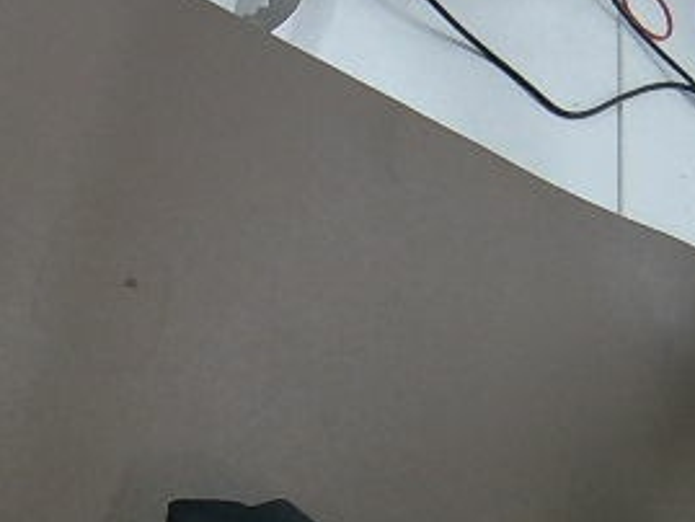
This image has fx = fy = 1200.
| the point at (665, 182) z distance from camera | 69.7 centimetres. |
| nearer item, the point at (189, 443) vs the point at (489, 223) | The point at (189, 443). |
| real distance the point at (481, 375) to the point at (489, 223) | 6.1 centimetres. |
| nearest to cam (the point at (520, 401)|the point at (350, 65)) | The point at (520, 401). |
